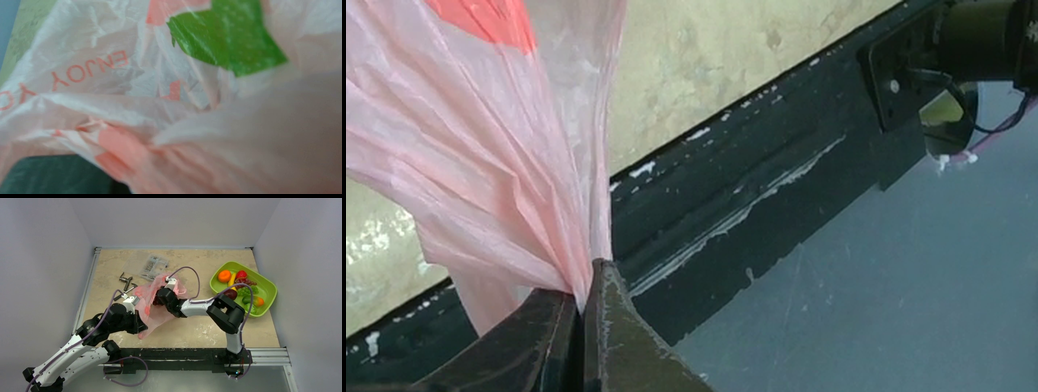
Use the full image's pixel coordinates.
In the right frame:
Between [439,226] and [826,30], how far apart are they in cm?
38.5

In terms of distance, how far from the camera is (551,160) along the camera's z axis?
0.115 meters

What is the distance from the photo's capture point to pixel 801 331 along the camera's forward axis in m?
0.464

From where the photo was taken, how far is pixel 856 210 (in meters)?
0.488

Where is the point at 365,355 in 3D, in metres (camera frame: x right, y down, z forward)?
(-0.149, 0.073, 0.273)

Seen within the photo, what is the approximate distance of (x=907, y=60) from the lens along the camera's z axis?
49.0 centimetres

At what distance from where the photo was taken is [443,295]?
0.961ft

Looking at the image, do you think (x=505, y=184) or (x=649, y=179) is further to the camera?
(x=649, y=179)

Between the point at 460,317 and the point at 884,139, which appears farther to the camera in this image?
the point at 884,139

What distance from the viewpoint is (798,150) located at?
0.438 m

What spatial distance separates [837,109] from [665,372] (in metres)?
0.401

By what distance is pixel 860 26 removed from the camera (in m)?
0.474

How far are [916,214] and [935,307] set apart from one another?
9.3 cm

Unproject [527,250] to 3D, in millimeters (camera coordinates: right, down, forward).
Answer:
(-31, 10, 116)

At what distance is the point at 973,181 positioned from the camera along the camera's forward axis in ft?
1.944

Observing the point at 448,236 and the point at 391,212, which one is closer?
the point at 448,236

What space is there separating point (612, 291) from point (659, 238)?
0.839ft
